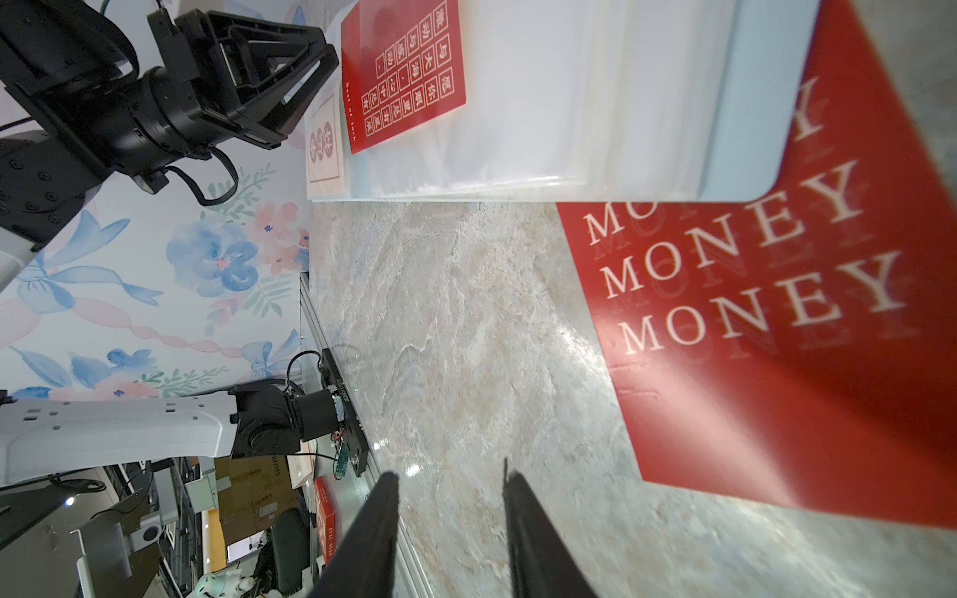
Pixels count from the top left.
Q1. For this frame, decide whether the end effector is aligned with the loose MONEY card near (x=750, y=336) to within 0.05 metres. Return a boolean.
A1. False

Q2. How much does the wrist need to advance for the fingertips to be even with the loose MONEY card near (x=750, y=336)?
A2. 0.026 metres.

